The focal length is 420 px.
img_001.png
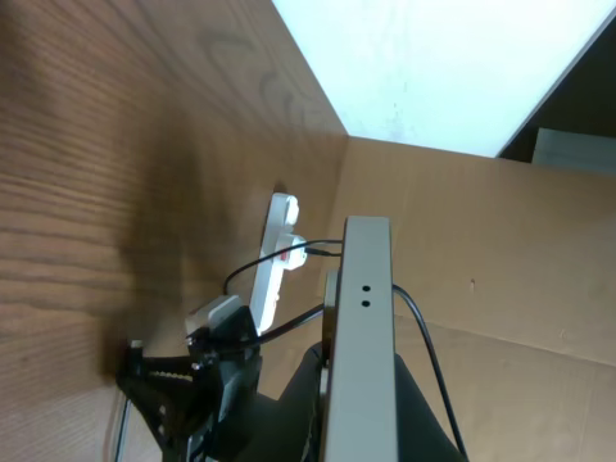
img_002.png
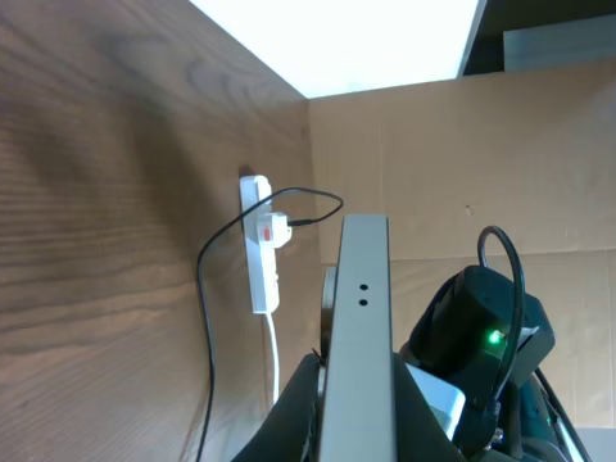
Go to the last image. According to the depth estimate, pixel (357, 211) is 989 millimeters from the camera.
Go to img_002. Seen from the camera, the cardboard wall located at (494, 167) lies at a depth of 882 millimeters.
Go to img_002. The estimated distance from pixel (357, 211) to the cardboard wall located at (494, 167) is 323 millimeters.
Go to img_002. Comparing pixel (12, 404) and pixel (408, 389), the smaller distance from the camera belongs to pixel (408, 389).
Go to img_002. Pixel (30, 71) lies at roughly 300 millimeters from the camera.
